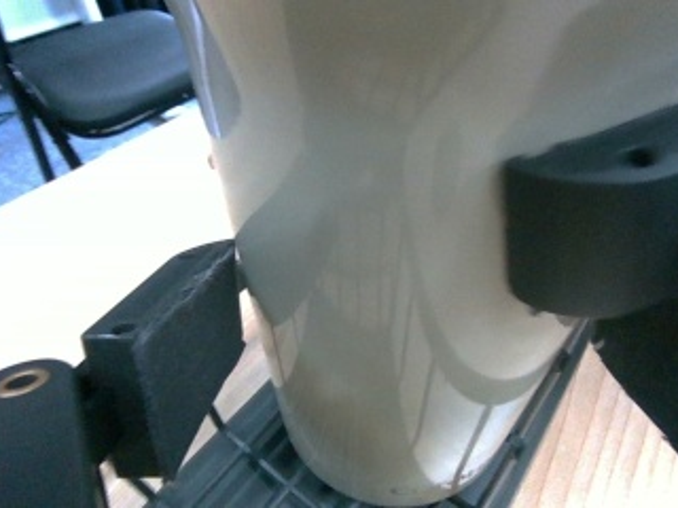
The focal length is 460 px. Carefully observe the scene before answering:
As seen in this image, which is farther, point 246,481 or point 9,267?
point 9,267

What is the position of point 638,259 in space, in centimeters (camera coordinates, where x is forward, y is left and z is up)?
(4.7, -3.3, -0.1)

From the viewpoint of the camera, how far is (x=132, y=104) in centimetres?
80.8

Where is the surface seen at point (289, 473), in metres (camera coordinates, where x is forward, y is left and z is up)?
(0.148, 0.016, -0.070)

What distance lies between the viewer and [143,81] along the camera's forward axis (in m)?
0.83

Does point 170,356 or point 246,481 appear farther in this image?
point 246,481

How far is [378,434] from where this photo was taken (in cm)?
10.3

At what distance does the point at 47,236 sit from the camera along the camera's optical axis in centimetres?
30.2

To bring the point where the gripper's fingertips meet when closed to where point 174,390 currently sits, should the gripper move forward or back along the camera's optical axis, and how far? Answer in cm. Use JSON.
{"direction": "back", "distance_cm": 3.6}

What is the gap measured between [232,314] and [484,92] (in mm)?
63

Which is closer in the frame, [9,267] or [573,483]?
[573,483]

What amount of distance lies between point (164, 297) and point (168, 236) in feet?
0.76

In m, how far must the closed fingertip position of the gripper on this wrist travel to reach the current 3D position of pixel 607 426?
0.14

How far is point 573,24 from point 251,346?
214mm

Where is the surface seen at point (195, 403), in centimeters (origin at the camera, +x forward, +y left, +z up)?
(8.2, 2.5, -2.6)

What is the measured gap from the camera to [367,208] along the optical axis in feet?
0.20

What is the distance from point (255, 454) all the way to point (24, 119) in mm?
887

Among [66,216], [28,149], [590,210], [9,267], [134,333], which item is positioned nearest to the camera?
[590,210]

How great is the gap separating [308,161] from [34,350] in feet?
0.79

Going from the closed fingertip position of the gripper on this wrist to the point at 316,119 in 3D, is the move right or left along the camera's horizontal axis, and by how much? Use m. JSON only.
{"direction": "left", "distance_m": 0.021}

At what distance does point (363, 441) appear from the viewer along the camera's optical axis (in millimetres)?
107

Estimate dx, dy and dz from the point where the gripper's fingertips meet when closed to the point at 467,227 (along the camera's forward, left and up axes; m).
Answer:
(-0.051, 0.001, 0.011)

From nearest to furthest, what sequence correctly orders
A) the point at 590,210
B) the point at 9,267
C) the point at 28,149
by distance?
the point at 590,210 → the point at 9,267 → the point at 28,149

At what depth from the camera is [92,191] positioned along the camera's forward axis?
332 millimetres

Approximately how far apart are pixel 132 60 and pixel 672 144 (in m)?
1.00

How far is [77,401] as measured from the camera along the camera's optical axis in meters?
0.06

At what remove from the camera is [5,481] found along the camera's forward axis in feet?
0.17
